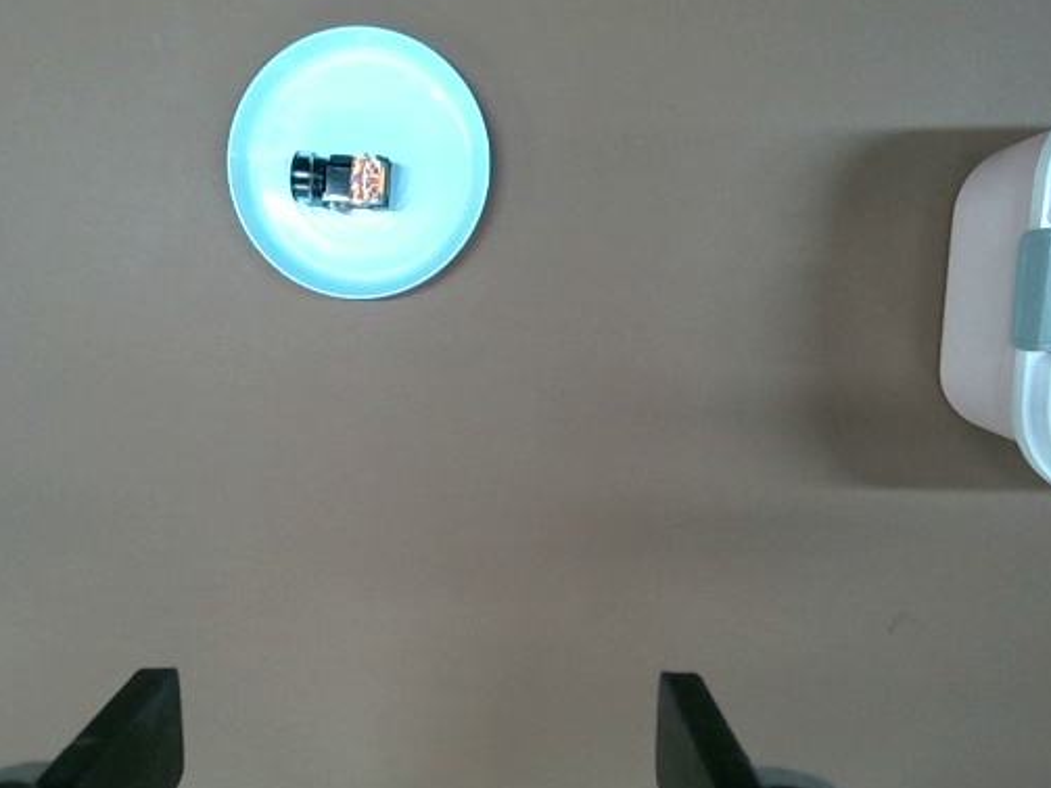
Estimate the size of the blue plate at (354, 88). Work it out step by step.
Physical size: about 18.5 cm
Edge pixels: (359, 28), (359, 297)
Size in the image = 297 - 28 = 269 px
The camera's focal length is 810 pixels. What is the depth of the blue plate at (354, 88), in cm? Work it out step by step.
Distance from the camera = focal length * physical size / size in the image = 810 * 18.5 / 269 = 55.7 cm
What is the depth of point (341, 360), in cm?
60.7
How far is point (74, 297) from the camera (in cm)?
60.8
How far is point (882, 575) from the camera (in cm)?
61.4
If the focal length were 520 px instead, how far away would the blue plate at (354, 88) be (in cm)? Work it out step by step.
Distance from the camera = focal length * physical size / size in the image = 520 * 18.5 / 269 = 35.8 cm
